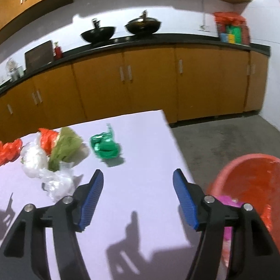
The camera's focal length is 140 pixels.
### Find the depth of the green leafy wrap located at (x=66, y=146). (Unit: millimeters)
~255 mm

### Say which is nearer to the lens: the shiny green wrapper located at (x=106, y=147) or pixel (x=48, y=79).
The shiny green wrapper located at (x=106, y=147)

### what depth is the white plastic bag located at (x=34, y=160) at
(Unit: millimeters)
~197 mm

### Say the depth of pixel (x=87, y=66). (Unit: millimeters)
~864 mm

### Camera distance of pixel (x=48, y=86) (millimeters)?
~891 mm

### please estimate depth for pixel (x=253, y=96)
(Unit: millimeters)
~1094 mm

